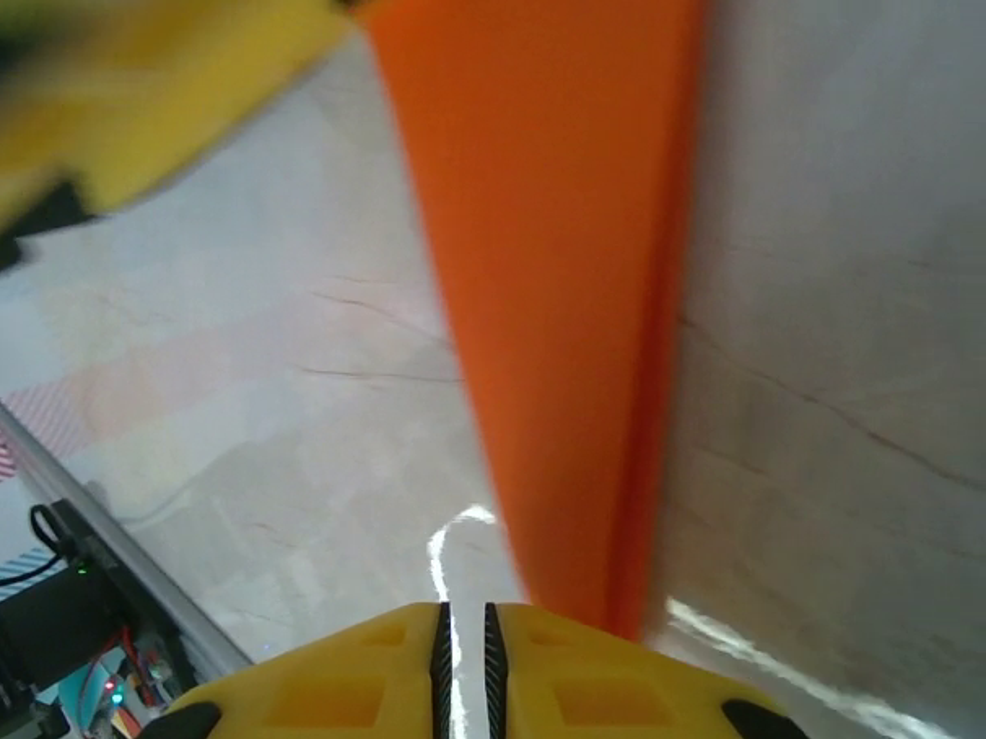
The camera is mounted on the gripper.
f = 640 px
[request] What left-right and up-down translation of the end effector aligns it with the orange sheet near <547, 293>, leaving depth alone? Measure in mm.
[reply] Translate 10 millimetres to the right and 47 millimetres up.
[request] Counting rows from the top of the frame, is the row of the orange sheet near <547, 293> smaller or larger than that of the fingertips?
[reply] The row number is smaller for the orange sheet near <547, 293>.
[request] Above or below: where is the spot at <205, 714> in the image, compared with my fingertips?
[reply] The spot at <205, 714> appears below the fingertips in the image.
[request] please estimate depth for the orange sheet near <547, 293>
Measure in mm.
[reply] Roughly 84 millimetres.
